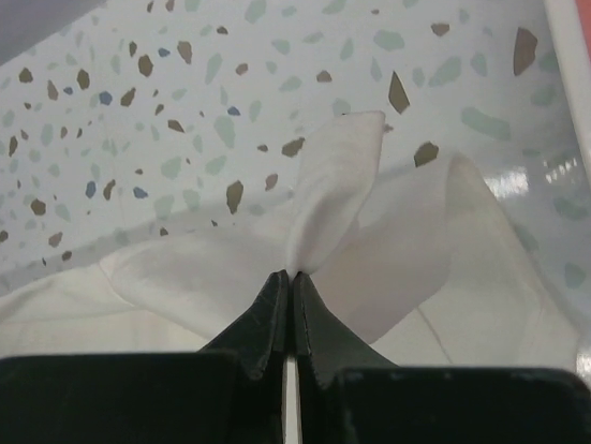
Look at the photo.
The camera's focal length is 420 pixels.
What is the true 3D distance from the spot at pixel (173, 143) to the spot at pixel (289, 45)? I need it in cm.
11.9 cm
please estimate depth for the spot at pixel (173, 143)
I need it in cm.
34.1 cm
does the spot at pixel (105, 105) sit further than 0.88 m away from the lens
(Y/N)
N
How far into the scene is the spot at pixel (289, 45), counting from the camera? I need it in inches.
11.9 in
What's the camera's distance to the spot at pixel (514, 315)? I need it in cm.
24.9 cm
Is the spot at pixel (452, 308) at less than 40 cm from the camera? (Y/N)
Y
